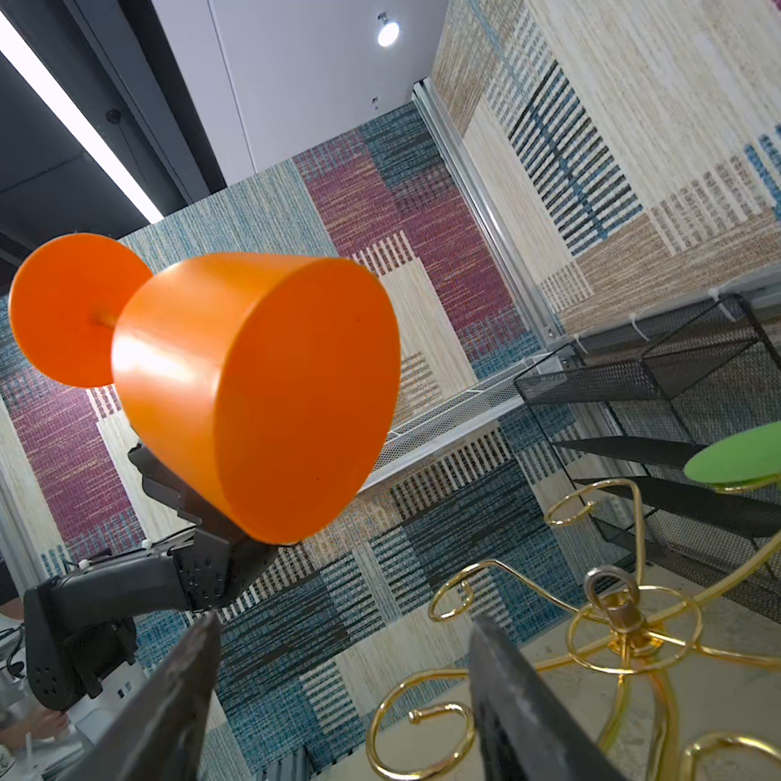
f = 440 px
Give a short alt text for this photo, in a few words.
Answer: Robot arm with orange object near gold stand
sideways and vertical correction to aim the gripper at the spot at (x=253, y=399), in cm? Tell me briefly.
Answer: Slide 2.1 cm to the left and 3.4 cm up.
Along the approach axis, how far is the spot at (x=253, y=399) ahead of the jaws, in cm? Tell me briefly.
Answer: 3.7 cm.
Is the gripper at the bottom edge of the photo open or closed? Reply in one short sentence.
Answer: The gripper is open, with a gap between its two dark fingers.
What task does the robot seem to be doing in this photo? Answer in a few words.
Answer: Handling an orange cup-like object
